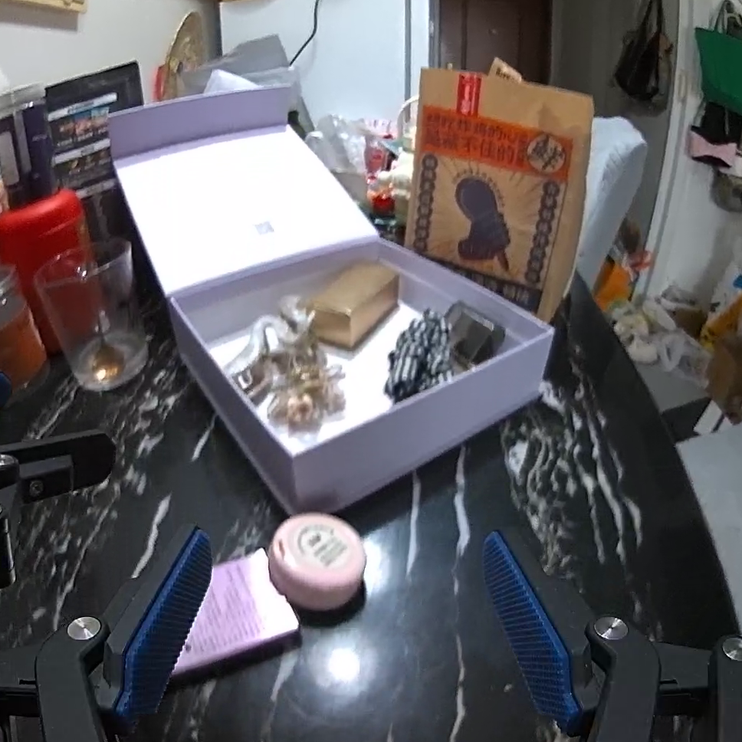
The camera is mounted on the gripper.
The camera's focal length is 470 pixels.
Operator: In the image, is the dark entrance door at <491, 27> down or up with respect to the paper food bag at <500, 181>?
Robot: Up.
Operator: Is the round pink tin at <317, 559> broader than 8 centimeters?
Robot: No.
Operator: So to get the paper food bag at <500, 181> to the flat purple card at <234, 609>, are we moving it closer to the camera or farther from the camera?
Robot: Closer.
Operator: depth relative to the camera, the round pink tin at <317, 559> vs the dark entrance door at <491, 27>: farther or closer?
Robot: Closer.
